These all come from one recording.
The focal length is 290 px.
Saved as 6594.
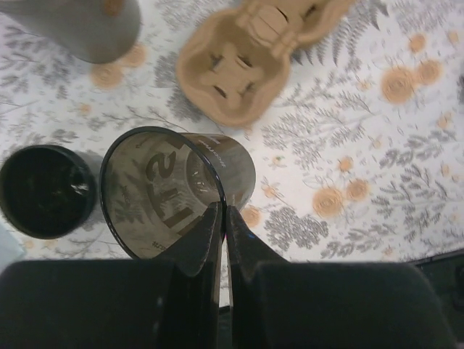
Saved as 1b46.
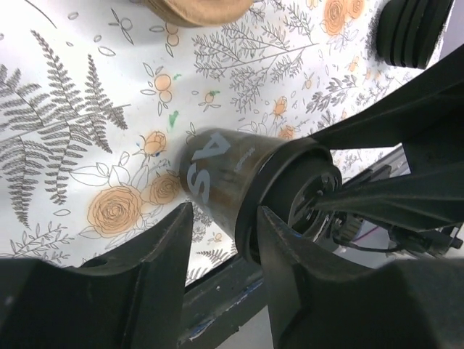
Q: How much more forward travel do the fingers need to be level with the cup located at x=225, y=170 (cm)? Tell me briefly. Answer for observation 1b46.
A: Estimated 3.3 cm.
